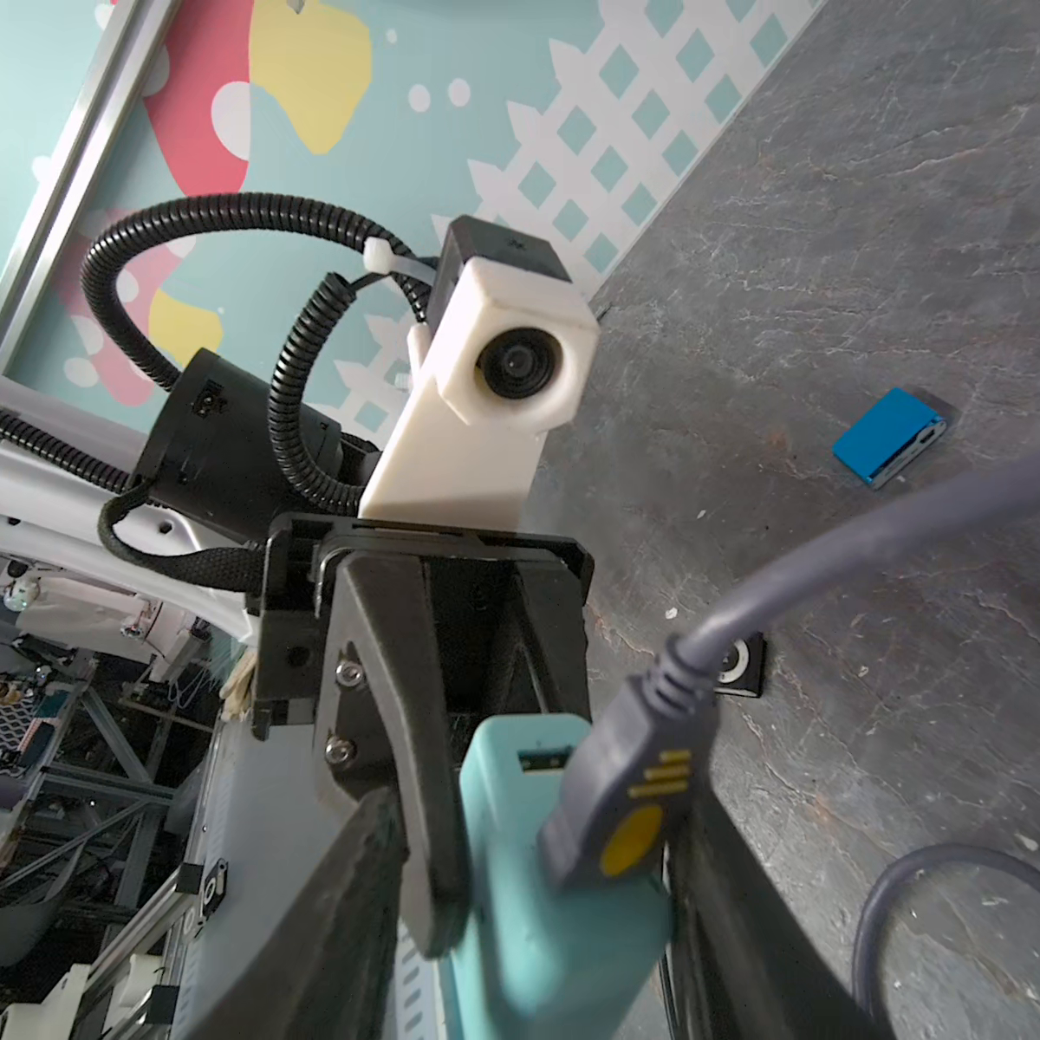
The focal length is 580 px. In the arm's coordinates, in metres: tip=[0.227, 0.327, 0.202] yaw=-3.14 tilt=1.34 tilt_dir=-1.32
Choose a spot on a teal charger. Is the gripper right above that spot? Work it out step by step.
Teal charger: pixel (555, 955)
Going straight down, the gripper lands at: (525, 835)
Error right in the image ≈ 0.005 m
Error up in the image ≈ -0.015 m
Image right, in the arm's axes = (cos(yaw), sin(yaw)) = (cos(-3.14), sin(-3.14)) = (-1.000, -0.002)
Image up, in the arm's axes = (-sin(yaw), cos(yaw)) = (0.002, -1.000)
Move = error right × image right + error up × image up = 0.005 × (-1.000, -0.002) + (-0.015) × (0.002, -1.000) = (-0.005, 0.015) m
New position = tip + move = (0.227, 0.327) + (-0.005, 0.015) = (0.222, 0.342) m
Length of the move = √((-0.005)² + 0.015²) = 0.016 m
Lined up (within 0.02 m)? 0.016 < 0.02, so yes
